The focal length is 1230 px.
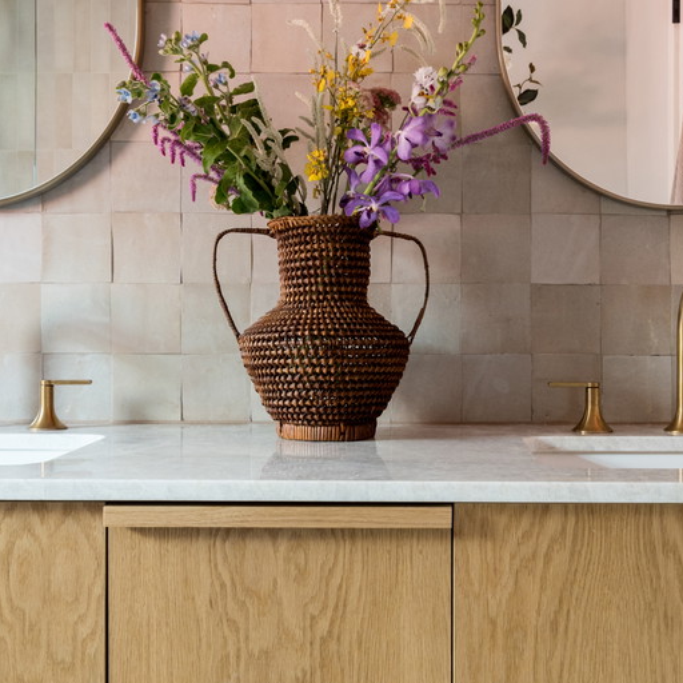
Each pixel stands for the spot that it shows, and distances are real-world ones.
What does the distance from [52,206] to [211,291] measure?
0.31 m

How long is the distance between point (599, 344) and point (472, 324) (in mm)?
217

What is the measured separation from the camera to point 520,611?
4.73 ft

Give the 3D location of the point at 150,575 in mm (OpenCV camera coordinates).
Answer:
(-222, 273, 1498)

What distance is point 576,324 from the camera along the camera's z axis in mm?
2047

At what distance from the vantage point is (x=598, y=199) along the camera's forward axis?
2035 mm

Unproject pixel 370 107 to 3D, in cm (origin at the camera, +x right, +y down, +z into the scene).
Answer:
(4, -35, 180)

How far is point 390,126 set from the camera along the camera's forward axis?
1.94 metres

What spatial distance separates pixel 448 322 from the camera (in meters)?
2.06

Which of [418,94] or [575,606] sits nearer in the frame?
[575,606]

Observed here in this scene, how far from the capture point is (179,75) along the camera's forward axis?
82.0 inches

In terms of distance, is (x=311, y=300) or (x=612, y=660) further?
(x=311, y=300)

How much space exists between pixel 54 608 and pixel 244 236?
2.56 ft

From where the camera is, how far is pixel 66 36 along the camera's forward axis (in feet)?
6.85

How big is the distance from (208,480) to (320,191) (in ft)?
1.99

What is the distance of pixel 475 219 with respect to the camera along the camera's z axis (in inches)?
80.8

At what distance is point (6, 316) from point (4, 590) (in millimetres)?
727

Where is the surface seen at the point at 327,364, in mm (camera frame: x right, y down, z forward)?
(-18, 32, 1776)

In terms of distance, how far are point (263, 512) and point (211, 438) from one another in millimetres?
464

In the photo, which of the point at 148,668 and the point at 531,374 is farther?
the point at 531,374

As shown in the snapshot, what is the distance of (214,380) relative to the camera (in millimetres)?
2116
